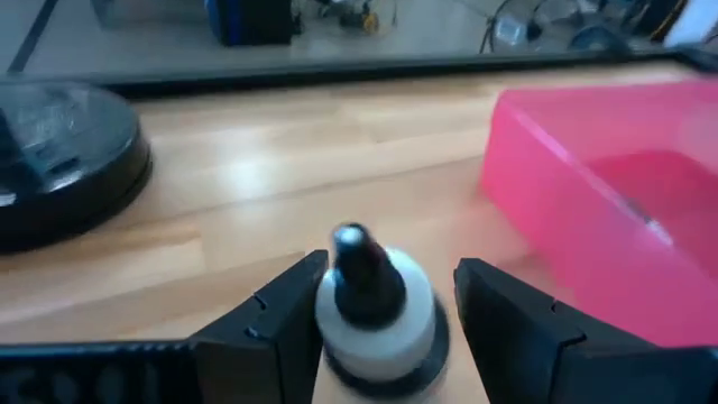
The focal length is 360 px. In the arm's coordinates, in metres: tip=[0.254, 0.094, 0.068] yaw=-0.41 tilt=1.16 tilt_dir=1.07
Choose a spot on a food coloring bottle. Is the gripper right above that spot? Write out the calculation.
Food coloring bottle: pixel (373, 309)
Going straight down, the gripper lands at: (348, 372)
Offset right in the image ~ -0.012 m, ignoring height (the point only appears right of the landing spot because of the viewpoint)
Offset up in the image ~ -0.026 m, ignoring height (the point only appears above the landing spot because of the viewpoint)
Image right, in the arm's axes = (cos(yaw), sin(yaw)) = (cos(-0.41), sin(-0.41)) = (0.917, -0.399)
Image up, in the arm's axes = (-sin(yaw), cos(yaw)) = (0.399, 0.917)
Move = offset right * image right + offset up * image up = -0.012 * (0.917, -0.399) + (-0.026) * (0.399, 0.917) = (-0.021, -0.019) m
Goal = tip + move = (0.254, 0.094) + (-0.021, -0.019) = (0.233, 0.075) m
Length of the move = sqrt((-0.021)**2 + (-0.019)**2) = 0.028 m
Lined up (within 0.02 m)? 0.028 >= 0.02, so no
